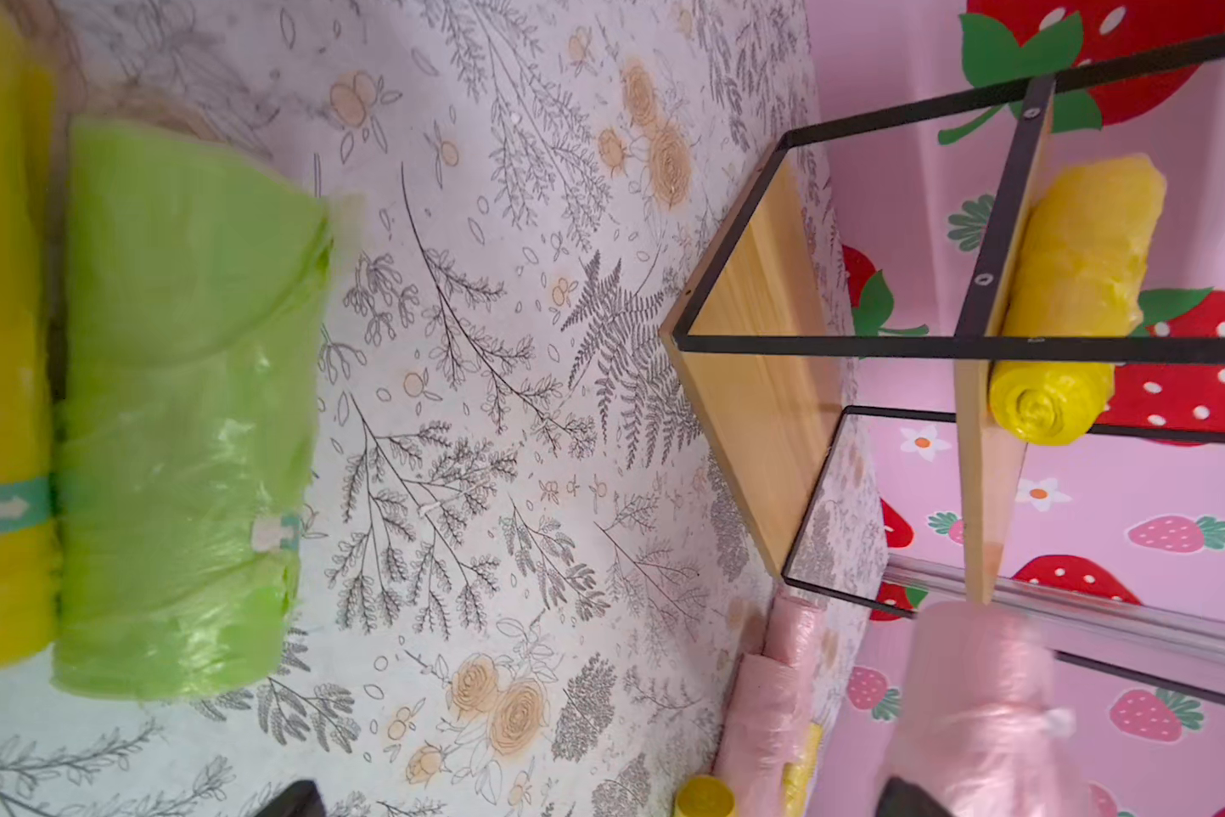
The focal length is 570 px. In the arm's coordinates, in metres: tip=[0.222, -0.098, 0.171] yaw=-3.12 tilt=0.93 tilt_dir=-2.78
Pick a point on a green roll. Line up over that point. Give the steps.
Green roll: pixel (188, 445)
Spot straight below the gripper: (297, 611)
Error right in the picture ≈ -0.022 m
Error up in the picture ≈ 0.048 m
Picture right, in the arm's axes = (cos(yaw), sin(yaw)) = (cos(-3.12), sin(-3.12)) = (-1.000, -0.022)
Picture up, in the arm's axes = (-sin(yaw), cos(yaw)) = (0.022, -1.000)
Move = error right · picture right + error up · picture up = -0.022 · (-1.000, -0.022) + 0.048 · (0.022, -1.000) = (0.023, -0.048) m
New position = tip + move = (0.222, -0.098) + (0.023, -0.048) = (0.245, -0.146) m
Distance to move = √(0.023² + (-0.048)²) = 0.053 m
Already lined up (within 0.02 m)? 0.053 ≥ 0.02, so no
